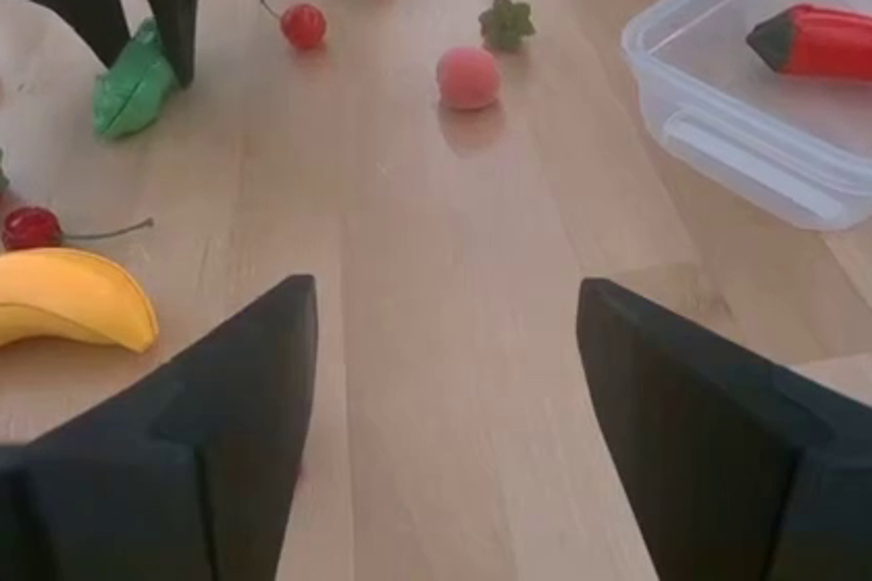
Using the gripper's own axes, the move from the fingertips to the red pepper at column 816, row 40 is 18 centimeters right, 2 centimeters up and 22 centimeters forward.
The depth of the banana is 25 centimeters.
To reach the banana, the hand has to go left.
